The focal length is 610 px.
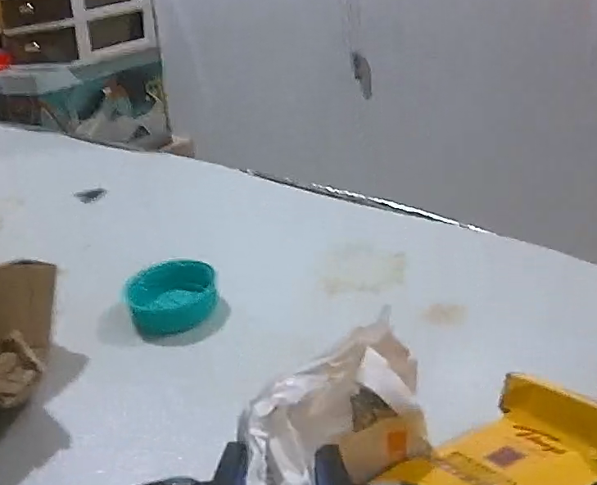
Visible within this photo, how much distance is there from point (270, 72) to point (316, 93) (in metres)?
0.12

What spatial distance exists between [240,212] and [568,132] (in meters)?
0.59

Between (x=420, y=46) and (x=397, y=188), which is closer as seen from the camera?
(x=420, y=46)

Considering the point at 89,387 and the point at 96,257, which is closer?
the point at 89,387

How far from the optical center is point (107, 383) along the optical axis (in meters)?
0.27

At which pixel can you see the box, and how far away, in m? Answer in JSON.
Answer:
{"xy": [544, 460], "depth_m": 0.162}

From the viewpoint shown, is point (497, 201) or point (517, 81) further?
point (497, 201)

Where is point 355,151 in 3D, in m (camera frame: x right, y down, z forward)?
(0.101, -0.165, 1.089)

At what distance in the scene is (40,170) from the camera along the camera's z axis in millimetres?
571

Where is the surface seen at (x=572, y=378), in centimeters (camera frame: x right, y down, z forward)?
(11.9, 5.7, 24.1)

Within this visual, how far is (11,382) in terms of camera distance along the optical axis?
0.23 metres

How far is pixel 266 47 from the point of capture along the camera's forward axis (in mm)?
1128

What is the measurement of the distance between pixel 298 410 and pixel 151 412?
0.441ft

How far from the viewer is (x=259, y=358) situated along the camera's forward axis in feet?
0.91

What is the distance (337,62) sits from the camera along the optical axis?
1037 mm

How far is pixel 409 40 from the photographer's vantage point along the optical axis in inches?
36.32

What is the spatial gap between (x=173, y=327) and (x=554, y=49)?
70.3cm

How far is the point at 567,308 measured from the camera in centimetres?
28.6
